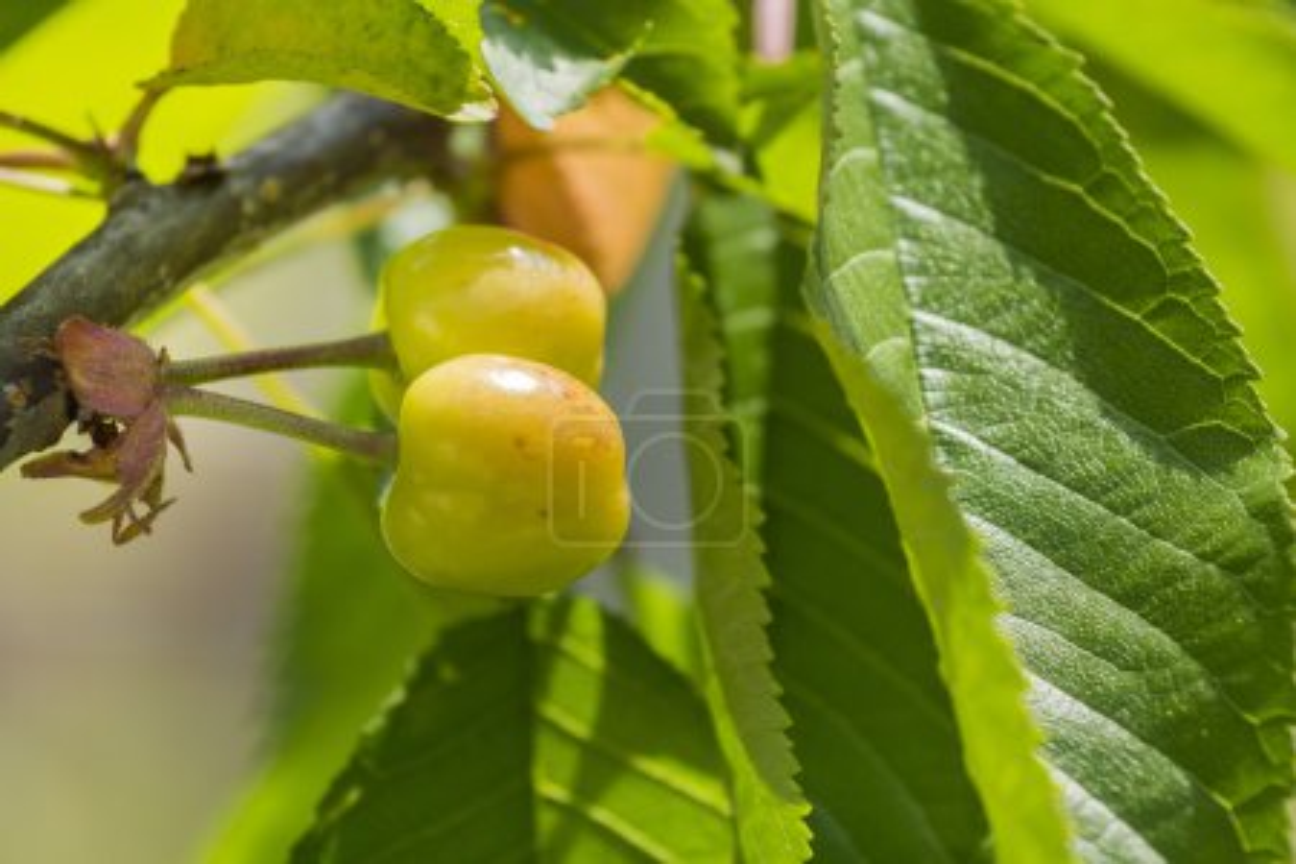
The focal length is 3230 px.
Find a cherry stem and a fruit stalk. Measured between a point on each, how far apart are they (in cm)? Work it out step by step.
Cherry stem: at (280, 424), depth: about 26.3 cm
Fruit stalk: at (286, 361), depth: about 26.8 cm
Offset in the image plane: about 0.5 cm
Depth offset = 26.8 - 26.3 = 0.5 cm
Distance = sqrt(offset in the image plane^2 + depth offset^2) = sqrt(0.5^2 + 0.5^2) = 0.7 cm
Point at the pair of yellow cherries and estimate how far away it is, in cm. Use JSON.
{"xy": [499, 416], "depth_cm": 26.0}
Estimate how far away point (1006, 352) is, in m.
0.279
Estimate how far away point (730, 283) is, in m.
0.361
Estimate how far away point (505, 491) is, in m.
0.260
